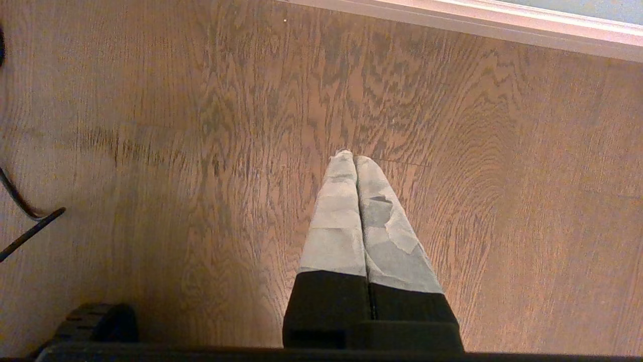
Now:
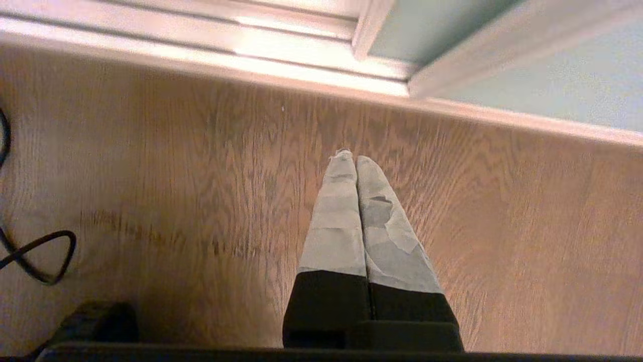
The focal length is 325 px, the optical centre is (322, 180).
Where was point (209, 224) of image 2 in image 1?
[210, 142]
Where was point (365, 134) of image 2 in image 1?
[370, 47]
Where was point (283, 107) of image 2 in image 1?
[285, 18]
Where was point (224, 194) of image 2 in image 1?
[224, 110]
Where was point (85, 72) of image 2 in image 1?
out of view
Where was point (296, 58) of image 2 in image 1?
out of view
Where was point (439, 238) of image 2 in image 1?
[446, 157]
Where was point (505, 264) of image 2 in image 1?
[514, 186]
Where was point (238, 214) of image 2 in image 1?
[239, 132]
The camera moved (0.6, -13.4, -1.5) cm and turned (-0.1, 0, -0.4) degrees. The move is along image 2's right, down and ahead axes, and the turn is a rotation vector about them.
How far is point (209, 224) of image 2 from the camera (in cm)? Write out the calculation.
Match in image 1: (210, 142)
Lens distortion: small
With the camera's turn undone = (210, 142) rotated by (0.1, 0, 0.4) degrees = (210, 141)
Parallax in y = 141 − 224 = -83 px
Pixels from centre = 141 − 180 = -39 px
Depth = (focal length × move down − pixels from centre × move ahead) ÷ parallax = (325 × (-13.4) − (-39) × (-1.5)) ÷ (-83) = (-4355 − 58.5) ÷ (-83) = -4413.5 ÷ (-83) = 53.2 cm
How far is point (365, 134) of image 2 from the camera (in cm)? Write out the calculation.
Match in image 1: (370, 47)
Lens distortion: small
With the camera's turn undone = (370, 47) rotated by (0.1, 0, 0.4) degrees = (371, 47)
Parallax in y = 47 − 134 = -87 px
Pixels from centre = 47 − 180 = -133 px
Depth = (focal length × move down − pixels from centre × move ahead) ÷ parallax = (325 × (-13.4) − (-133) × (-1.5)) ÷ (-87) = (-4355 − 199.5) ÷ (-87) = -4554.5 ÷ (-87) = 52.4 cm
